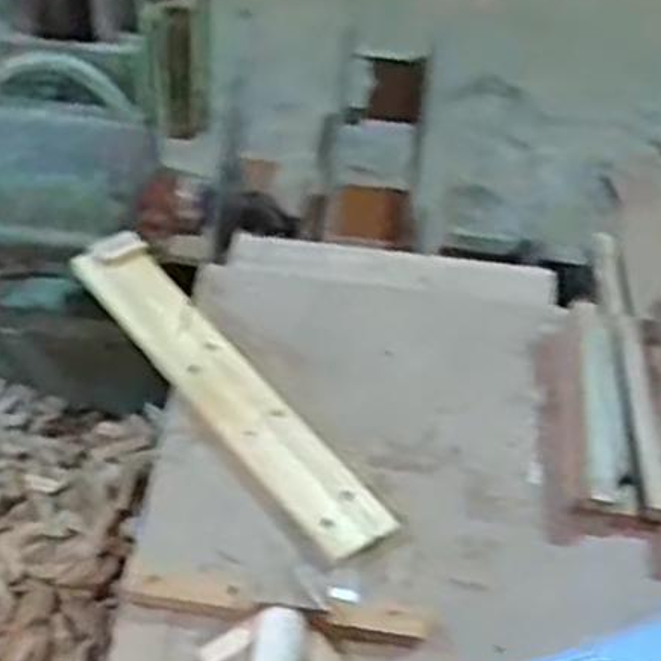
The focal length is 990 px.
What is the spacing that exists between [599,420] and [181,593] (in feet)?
1.321

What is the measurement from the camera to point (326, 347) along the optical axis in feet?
3.374

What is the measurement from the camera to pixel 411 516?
2.825 feet

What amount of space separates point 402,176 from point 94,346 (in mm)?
1306

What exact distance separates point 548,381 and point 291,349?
0.245m

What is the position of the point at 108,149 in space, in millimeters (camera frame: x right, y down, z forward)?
(-266, -214, 1208)

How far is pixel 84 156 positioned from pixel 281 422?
1.572 ft

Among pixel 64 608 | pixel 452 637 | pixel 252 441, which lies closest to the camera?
pixel 452 637

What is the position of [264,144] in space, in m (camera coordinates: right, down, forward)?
(-0.186, -0.492, 2.803)

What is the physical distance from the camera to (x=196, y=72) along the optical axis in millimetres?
1472

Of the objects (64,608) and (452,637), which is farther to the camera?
(64,608)

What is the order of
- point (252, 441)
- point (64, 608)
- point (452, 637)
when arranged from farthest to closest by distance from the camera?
point (64, 608), point (252, 441), point (452, 637)

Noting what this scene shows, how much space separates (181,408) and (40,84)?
1.729 feet

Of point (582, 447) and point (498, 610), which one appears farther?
point (582, 447)

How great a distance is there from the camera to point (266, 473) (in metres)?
0.875

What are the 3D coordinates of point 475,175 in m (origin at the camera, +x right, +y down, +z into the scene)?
(0.356, -0.381, 2.708)

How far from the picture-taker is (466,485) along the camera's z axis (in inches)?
35.79

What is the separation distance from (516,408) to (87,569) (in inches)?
29.06

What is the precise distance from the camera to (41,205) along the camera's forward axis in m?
1.169

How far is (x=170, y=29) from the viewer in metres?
1.384

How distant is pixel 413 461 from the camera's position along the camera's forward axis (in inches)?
36.58

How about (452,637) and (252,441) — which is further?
(252,441)

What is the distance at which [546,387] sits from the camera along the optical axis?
3.206 ft
